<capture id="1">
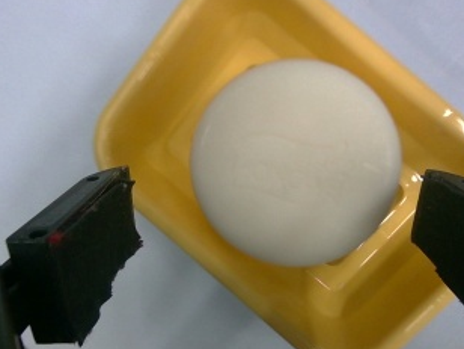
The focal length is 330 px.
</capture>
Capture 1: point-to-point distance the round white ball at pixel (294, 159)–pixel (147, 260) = 9.8 centimetres.
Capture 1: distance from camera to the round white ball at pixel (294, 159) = 9.6 centimetres.
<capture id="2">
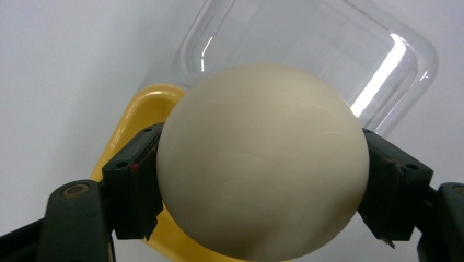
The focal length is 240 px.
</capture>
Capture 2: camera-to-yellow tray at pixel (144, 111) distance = 13.9 centimetres.
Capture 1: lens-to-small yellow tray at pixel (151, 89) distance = 11.9 centimetres.
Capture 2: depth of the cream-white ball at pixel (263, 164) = 6.8 centimetres.
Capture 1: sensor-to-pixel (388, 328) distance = 11.2 centimetres.
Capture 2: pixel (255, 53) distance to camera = 15.6 centimetres.
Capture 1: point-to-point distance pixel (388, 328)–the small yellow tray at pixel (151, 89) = 11.9 centimetres.
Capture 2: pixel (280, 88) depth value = 6.9 centimetres.
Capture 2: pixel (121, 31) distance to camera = 16.3 centimetres.
